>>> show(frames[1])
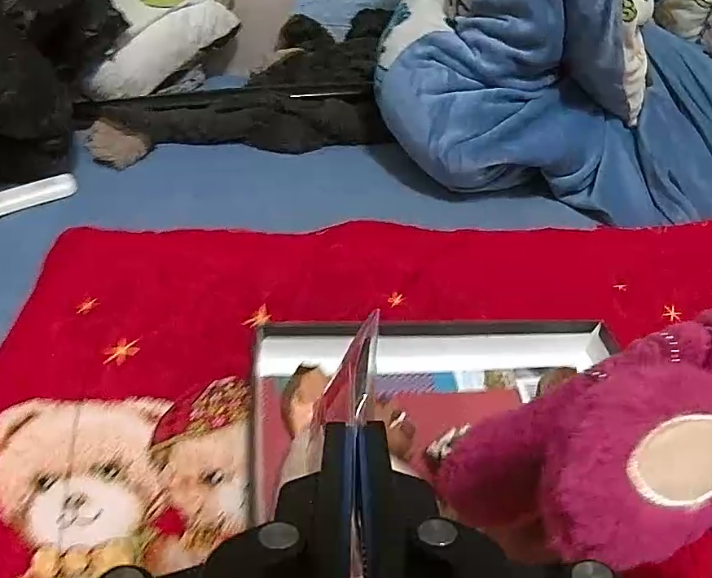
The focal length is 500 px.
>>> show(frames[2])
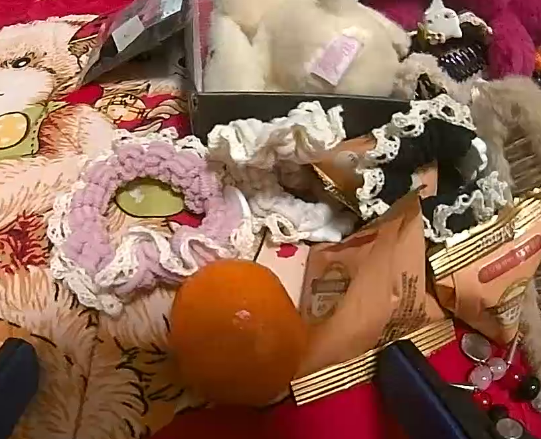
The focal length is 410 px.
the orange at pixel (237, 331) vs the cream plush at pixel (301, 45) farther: The cream plush
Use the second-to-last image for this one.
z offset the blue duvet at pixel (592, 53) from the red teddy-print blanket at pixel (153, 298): 14.6 centimetres
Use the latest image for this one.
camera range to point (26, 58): 19.6 centimetres
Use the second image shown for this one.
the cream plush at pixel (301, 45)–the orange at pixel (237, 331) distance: 10.3 centimetres
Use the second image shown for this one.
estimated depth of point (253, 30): 16.1 centimetres
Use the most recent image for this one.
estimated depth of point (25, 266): 11.7 centimetres
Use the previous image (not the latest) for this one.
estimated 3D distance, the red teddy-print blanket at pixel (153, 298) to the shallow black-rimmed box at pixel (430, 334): 24.8 centimetres
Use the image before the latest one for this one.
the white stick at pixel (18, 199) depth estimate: 53.4 centimetres
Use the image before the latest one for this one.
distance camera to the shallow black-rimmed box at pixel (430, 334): 40.5 centimetres
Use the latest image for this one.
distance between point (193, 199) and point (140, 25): 11.1 centimetres
